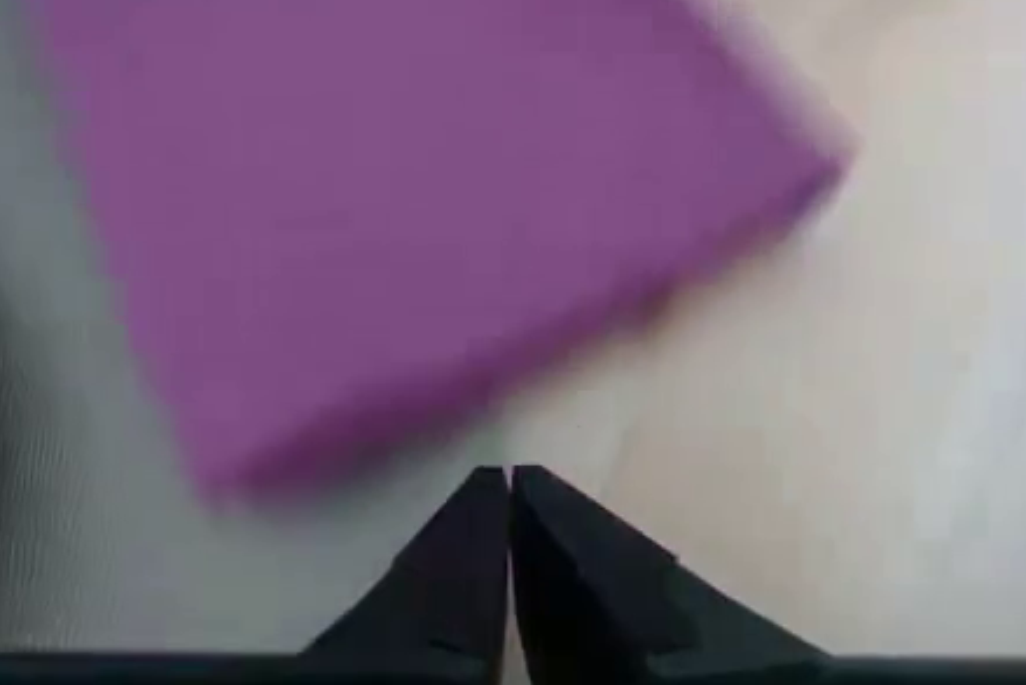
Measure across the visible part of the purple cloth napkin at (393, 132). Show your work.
True size: about 11.7 cm
Edges: (98, 230), (713, 28)
Size in the image = sqrt((713 - 98)^2 + (230 - 28)^2) = 647 px
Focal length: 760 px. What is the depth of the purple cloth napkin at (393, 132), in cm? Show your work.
Distance from the camera = focal length * true size / size in the image = 760 * 11.7 / 647 = 13.7 cm
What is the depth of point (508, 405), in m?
0.13
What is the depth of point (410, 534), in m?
0.13
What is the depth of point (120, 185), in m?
0.14
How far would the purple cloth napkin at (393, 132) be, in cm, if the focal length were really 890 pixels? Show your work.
Distance from the camera = focal length * true size / size in the image = 890 * 11.7 / 647 = 16.1 cm
